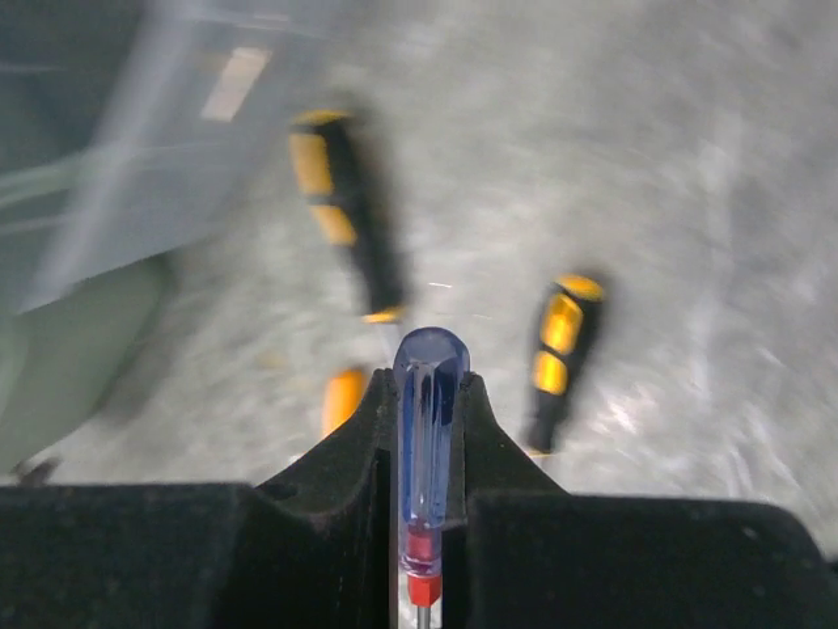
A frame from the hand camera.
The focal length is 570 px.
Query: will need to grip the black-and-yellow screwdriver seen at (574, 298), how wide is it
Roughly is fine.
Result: Something like 2 cm.
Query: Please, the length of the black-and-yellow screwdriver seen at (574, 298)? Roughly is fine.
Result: Roughly 9 cm at its longest.
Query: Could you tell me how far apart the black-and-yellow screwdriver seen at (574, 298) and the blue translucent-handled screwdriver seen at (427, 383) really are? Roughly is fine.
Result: I'd say 15 cm.
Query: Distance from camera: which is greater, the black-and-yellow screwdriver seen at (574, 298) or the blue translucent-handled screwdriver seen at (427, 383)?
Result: The black-and-yellow screwdriver is further away.
